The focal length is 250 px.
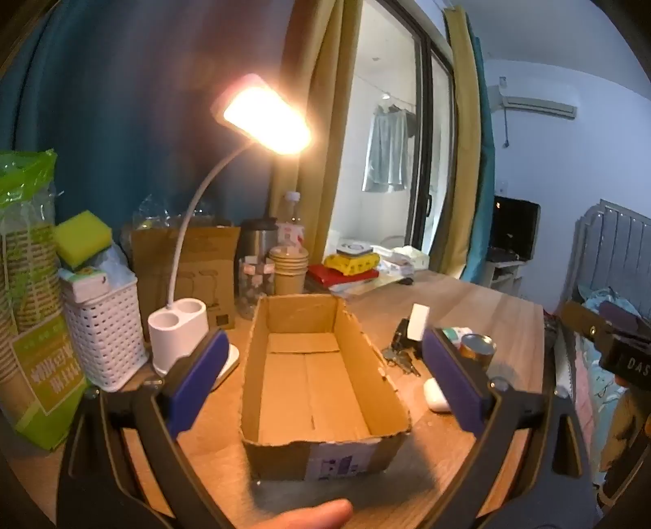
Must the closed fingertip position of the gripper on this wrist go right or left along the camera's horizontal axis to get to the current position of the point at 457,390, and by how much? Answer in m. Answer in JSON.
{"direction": "right", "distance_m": 0.049}

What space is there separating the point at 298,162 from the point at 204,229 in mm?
300

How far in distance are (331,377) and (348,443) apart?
0.538ft

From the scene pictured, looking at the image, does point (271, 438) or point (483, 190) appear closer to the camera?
point (271, 438)

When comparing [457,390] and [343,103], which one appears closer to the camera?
[457,390]

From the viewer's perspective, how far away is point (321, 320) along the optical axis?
38.3 cm

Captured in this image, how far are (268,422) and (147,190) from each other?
387 mm

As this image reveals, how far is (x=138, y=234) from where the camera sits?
0.813 ft

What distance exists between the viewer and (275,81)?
42.8 centimetres

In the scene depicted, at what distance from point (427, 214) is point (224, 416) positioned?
4.319 ft

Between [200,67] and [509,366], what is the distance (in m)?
0.76

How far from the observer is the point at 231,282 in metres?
0.37

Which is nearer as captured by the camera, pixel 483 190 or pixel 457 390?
pixel 457 390

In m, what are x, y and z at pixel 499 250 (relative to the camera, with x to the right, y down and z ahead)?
(1.247, -0.091, 1.453)

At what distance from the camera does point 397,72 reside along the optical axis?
1.03 meters

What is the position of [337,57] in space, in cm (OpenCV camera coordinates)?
(3.3, -51.7, 46.8)

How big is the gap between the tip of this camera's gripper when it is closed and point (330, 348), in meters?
0.23

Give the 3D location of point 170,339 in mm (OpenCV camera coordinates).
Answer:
(-172, 85, 233)

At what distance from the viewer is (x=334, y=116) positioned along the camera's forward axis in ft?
1.74

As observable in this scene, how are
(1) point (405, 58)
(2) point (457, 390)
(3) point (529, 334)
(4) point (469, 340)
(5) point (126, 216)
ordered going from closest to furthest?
(2) point (457, 390), (4) point (469, 340), (5) point (126, 216), (3) point (529, 334), (1) point (405, 58)

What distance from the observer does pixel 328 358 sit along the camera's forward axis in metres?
0.33

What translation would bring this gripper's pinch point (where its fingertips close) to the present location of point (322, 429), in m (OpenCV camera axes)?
(-0.001, 0.130, 0.079)

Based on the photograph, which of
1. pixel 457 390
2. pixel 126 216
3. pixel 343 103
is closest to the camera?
pixel 457 390

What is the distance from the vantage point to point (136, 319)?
23.8 centimetres

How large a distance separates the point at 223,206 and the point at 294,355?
0.29 meters

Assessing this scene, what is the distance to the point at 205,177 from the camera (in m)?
0.39

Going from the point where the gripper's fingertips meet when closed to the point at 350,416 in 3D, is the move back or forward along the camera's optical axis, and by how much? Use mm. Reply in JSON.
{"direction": "forward", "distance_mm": 98}
